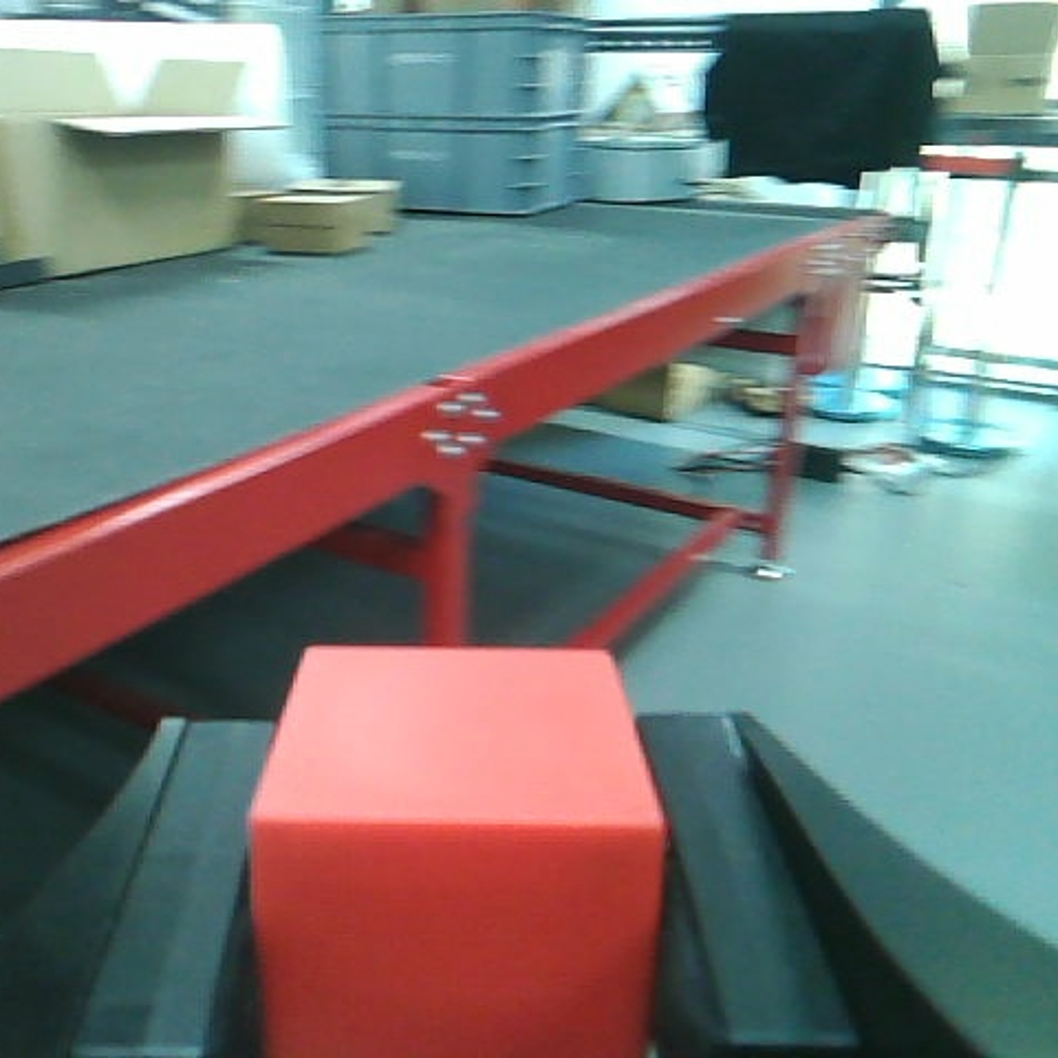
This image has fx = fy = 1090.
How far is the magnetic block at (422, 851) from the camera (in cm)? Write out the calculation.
Actual size: about 2.4 cm
Opposite edges: (250, 851), (664, 851)
Size in the image = 664 - 250 = 414 px
Distance = focal length * actual size / size in the image = 1090 * 2.4 / 414 = 6.3 cm
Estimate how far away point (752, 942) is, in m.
0.060
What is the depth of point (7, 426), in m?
1.006
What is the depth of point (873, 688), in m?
1.980
